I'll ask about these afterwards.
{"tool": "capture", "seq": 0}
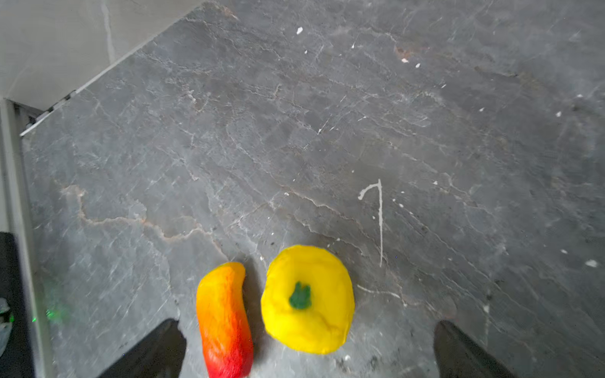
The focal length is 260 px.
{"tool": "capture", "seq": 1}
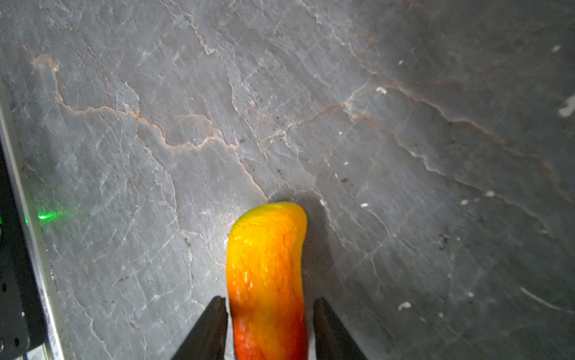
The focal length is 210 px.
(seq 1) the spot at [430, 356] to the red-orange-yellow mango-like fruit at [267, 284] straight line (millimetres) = 82
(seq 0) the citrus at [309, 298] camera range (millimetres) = 158
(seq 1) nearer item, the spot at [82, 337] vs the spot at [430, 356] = spot at [430, 356]
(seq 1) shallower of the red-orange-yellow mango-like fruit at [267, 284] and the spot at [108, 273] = red-orange-yellow mango-like fruit at [267, 284]
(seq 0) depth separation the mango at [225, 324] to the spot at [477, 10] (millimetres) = 61
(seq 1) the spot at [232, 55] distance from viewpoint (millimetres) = 128
